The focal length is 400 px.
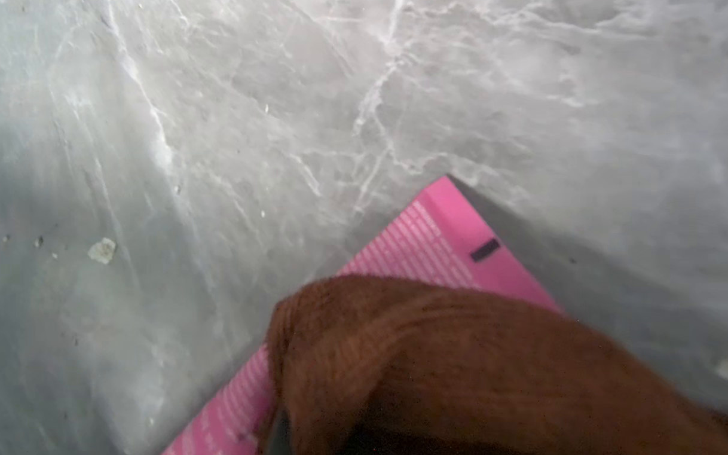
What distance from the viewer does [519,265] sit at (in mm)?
100

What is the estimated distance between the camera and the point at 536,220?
100mm

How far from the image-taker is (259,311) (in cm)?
11.6

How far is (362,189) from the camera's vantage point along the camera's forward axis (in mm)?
111

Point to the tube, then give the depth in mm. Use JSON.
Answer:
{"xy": [429, 247], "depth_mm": 102}

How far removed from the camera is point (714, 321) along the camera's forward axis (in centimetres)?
9.3

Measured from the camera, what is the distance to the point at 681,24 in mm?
97

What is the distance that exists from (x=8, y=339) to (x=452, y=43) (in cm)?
18.6

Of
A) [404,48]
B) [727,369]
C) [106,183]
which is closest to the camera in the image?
[727,369]

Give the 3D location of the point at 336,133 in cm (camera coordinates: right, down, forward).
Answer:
(-0.8, -2.6, 11.4)

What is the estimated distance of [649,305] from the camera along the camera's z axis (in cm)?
9.5

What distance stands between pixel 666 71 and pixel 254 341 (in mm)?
117

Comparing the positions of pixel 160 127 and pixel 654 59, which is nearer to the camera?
pixel 654 59

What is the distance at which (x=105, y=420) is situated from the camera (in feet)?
0.417

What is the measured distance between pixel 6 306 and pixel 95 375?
0.182ft

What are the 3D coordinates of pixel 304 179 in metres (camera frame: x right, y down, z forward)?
(-0.018, -0.013, 0.116)

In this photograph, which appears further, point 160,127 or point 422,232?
point 160,127

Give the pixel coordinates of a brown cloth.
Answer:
(489, 384)

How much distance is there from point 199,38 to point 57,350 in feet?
0.385
